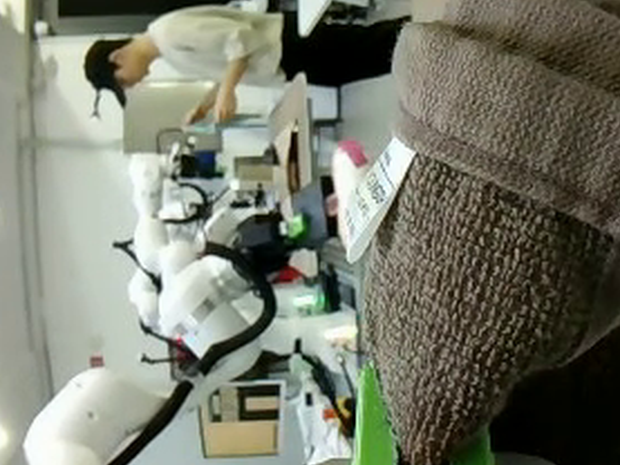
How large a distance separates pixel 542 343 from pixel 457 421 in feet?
0.056

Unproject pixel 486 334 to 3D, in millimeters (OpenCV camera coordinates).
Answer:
(25, 15, 117)

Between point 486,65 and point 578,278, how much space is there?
34mm

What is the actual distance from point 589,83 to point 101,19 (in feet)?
19.725

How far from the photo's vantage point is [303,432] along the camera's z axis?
3.195 metres

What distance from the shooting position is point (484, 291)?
116mm

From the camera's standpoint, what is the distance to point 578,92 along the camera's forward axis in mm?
112

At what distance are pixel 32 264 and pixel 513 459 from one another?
5.490 metres

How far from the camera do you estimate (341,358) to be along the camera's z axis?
245.4 centimetres

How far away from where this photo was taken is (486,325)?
0.382 feet

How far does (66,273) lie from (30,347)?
1.991 feet

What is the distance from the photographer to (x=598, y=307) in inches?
4.64

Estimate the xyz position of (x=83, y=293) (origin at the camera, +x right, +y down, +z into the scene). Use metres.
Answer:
(-1.550, 0.431, 5.454)

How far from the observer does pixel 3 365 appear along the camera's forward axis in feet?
15.007

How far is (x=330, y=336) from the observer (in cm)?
243.9

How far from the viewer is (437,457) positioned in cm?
11.8

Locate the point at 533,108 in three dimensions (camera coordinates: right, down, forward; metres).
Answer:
(0.032, -0.018, 0.113)
